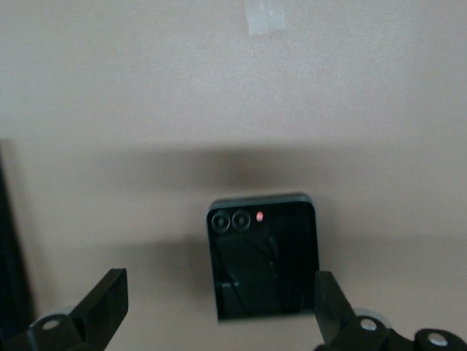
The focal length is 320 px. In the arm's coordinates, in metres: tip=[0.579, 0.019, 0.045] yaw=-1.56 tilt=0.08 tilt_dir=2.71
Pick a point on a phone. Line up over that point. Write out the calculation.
Phone: at (262, 260)
Spot straight below the gripper: (228, 244)
Error right in the picture ≈ 0.022 m
Error up in the picture ≈ -0.011 m
Picture right, in the arm's axes = (cos(yaw), sin(yaw)) = (cos(-1.56), sin(-1.56)) = (0.011, -1.000)
Picture up, in the arm's axes = (-sin(yaw), cos(yaw)) = (1.000, 0.011)
Move = error right × picture right + error up × picture up = 0.022 × (0.011, -1.000) + (-0.011) × (1.000, 0.011) = (-0.011, -0.022) m
New position = tip + move = (0.579, 0.019) + (-0.011, -0.022) = (0.568, -0.003) m
Distance to move = √((-0.011)² + (-0.022)²) = 0.025 m
Lined up to begin with (within 0.02 m)? 0.025 ≥ 0.02, so no
